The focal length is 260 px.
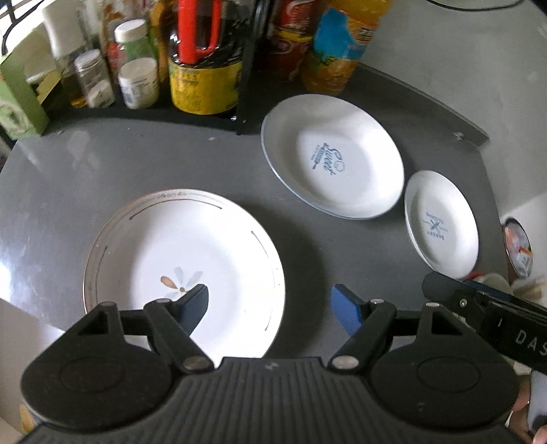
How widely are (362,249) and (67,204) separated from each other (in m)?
0.381

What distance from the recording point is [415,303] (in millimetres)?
291

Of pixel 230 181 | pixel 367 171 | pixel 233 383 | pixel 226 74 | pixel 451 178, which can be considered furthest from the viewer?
pixel 451 178

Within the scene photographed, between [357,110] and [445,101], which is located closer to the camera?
[357,110]

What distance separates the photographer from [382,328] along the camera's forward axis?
2.94 inches

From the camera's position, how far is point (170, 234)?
0.252 metres

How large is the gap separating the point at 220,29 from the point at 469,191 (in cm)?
51.3

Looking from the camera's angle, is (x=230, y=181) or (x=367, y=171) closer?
(x=230, y=181)

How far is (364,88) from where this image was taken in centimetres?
41.5

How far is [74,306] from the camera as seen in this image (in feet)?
0.691

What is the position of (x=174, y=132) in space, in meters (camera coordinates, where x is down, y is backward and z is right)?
(-0.127, -0.308, -0.130)

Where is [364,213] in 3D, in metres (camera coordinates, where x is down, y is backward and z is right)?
(-0.016, -0.288, 0.111)

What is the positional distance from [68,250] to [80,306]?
0.226 feet

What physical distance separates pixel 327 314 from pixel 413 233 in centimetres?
16.0

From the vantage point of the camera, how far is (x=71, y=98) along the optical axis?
0.879 ft

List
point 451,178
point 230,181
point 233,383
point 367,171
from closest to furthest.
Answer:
point 233,383, point 230,181, point 367,171, point 451,178

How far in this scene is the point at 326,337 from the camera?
0.258m

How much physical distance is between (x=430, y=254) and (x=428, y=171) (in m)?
0.128

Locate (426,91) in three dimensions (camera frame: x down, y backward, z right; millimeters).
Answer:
(-281, -399, 322)

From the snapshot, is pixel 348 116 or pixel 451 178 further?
pixel 451 178

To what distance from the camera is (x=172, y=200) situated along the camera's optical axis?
0.248 m

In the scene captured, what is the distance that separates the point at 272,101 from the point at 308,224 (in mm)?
203

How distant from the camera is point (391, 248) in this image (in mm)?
311
